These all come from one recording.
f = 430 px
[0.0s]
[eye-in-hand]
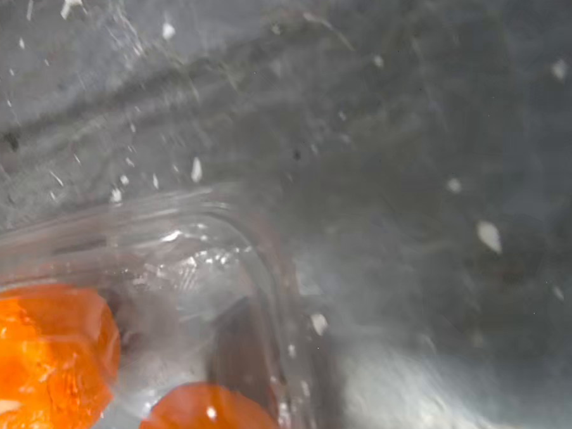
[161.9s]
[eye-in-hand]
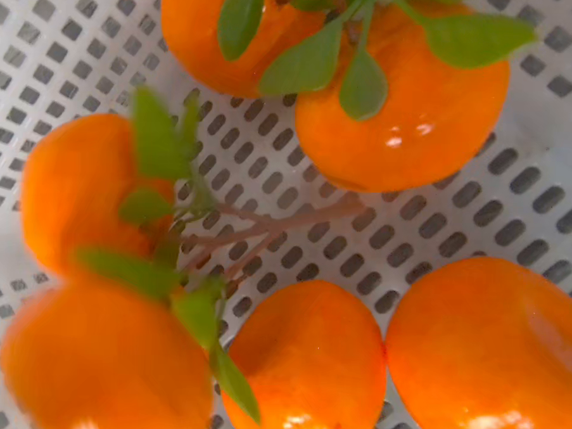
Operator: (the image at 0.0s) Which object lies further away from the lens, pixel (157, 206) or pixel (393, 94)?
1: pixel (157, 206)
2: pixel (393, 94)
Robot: 1
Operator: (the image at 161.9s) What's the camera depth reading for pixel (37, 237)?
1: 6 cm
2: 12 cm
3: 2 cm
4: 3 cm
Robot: 2
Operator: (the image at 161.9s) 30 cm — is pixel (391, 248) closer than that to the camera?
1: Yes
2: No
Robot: 1
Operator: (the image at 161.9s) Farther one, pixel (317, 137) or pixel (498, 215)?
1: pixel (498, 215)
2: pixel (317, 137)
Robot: 1
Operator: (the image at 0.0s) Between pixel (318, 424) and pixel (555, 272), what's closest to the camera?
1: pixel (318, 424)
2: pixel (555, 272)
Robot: 2
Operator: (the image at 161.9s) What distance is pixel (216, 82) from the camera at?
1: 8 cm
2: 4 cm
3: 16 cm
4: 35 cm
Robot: 3
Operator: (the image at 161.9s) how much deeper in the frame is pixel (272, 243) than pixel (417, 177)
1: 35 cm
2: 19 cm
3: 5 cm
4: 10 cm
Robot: 3
